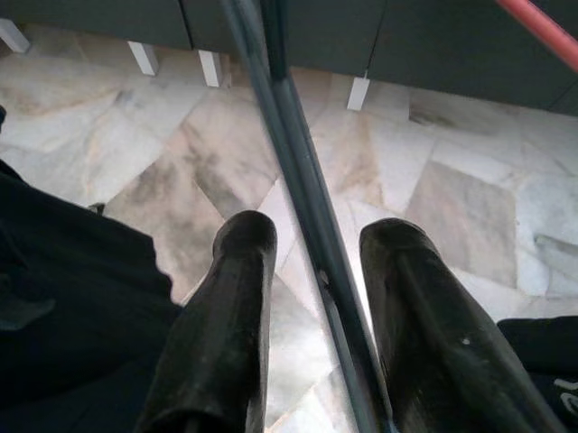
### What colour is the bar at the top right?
The bar at the top right is red.

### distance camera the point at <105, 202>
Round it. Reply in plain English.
In this image, the depth of the point at <105, 202> is roughly 87 cm.

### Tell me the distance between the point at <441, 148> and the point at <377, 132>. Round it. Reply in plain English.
In the real scene, the point at <441, 148> and the point at <377, 132> are separated by 17 cm, point to point.

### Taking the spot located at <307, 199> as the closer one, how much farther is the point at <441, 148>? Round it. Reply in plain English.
The additional distance from the camera to the point at <441, 148>, beyond the spot located at <307, 199>, is 87 cm.

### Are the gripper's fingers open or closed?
The two dark fingers are open, with a gap between them.

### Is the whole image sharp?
No, the image is somewhat soft and grainy, with parts of it blurred.

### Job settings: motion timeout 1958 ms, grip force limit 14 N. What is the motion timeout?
The motion timeout is 1958 ms.

